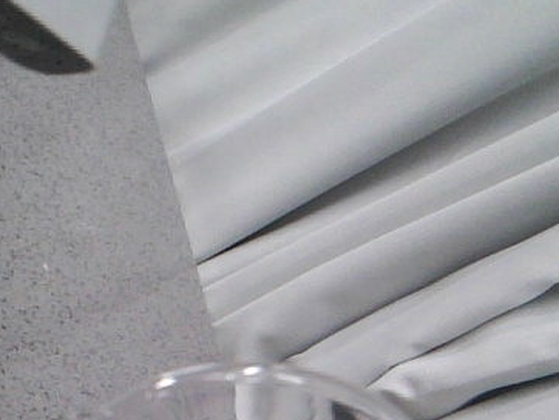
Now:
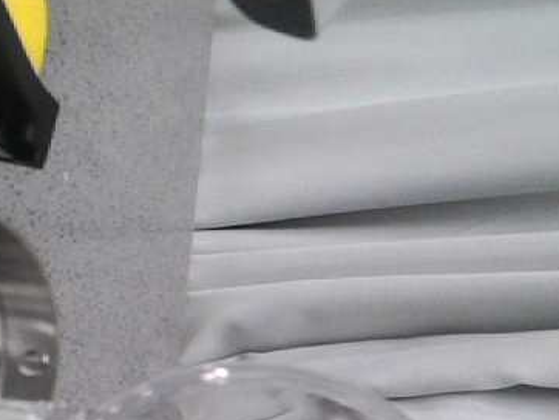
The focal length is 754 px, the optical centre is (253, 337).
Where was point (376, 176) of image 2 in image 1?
[342, 144]
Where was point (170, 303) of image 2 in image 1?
[199, 340]
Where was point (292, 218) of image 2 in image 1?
[283, 215]
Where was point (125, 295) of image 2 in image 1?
[149, 350]
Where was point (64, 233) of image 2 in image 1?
[63, 318]
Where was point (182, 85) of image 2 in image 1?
[133, 137]
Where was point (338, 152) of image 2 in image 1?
[299, 136]
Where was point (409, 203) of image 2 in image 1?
[385, 154]
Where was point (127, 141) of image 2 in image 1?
[96, 210]
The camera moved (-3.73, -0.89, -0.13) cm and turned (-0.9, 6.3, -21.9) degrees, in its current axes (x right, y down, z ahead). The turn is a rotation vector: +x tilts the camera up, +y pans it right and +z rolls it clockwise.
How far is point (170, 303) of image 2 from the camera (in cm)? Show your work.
Match in image 1: (199, 340)
Lens distortion: small
Without the rotation = (199, 340) rotated by (0.9, -6.3, 21.9) degrees = (122, 292)
Shift in x = 122 − 170 = -48 px
Pixels from centre = 122 − 253 = -131 px
Depth = (focal length × move right − pixels from centre × move ahead) / shift = (754 × (-3.73) − (-131) × (-0.13)) / (-48) = (-2812.42 − 17.03) / (-48) = -2829.45 / (-48) = 58.9 cm
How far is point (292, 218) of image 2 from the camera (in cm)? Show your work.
Match in image 1: (283, 215)
Lens distortion: small
Without the rotation = (283, 215) rotated by (0.9, -6.3, 21.9) degrees = (248, 208)
Shift in x = 248 − 292 = -44 px
Pixels from centre = 248 − 253 = -5 px
Depth = (focal length × move right − pixels from centre × move ahead) / shift = (754 × (-3.73) − (-5) × (-0.13)) / (-44) = (-2812.42 − 0.65) / (-44) = -2813.07 / (-44) = 63.9 cm
